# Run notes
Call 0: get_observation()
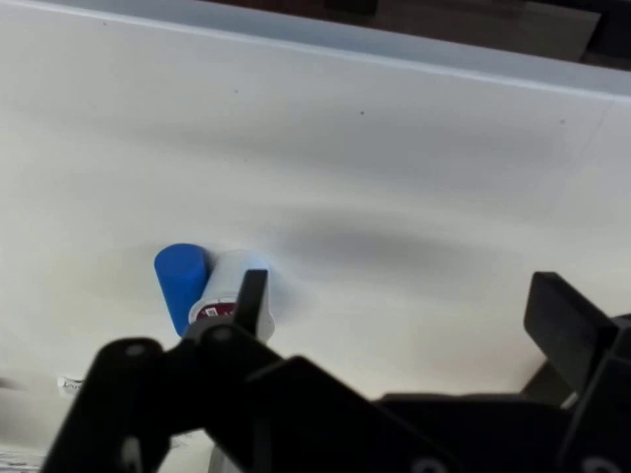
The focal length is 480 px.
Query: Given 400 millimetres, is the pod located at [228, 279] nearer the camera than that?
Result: yes
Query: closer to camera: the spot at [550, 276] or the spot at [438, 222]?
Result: the spot at [550, 276]
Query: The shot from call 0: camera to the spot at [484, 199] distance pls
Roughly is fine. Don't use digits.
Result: two hundred eighty-five millimetres
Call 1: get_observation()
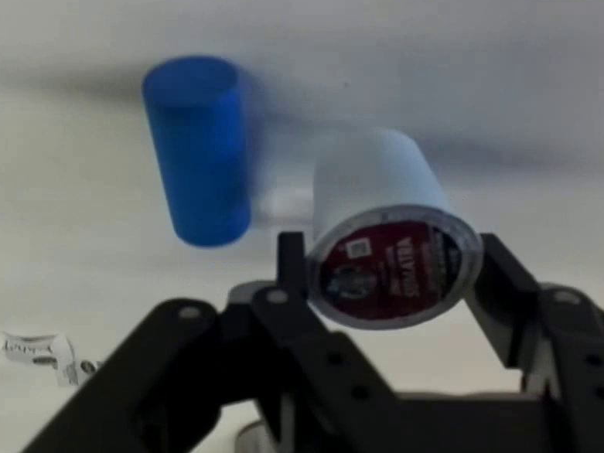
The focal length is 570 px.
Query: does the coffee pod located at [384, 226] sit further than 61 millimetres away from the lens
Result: yes
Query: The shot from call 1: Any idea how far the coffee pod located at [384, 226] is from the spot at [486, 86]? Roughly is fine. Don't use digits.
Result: eighty-five millimetres
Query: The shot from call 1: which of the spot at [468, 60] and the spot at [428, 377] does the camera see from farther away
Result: the spot at [428, 377]
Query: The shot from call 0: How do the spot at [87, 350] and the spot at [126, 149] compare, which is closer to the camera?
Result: the spot at [126, 149]
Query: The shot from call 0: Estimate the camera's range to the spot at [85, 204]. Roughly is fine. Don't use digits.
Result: two hundred ninety-seven millimetres
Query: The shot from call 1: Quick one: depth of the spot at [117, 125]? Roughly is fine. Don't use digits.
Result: two hundred four millimetres
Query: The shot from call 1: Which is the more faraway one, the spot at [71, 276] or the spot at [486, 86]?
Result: the spot at [71, 276]
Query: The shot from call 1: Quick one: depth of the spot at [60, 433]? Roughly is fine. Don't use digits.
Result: eighty-four millimetres
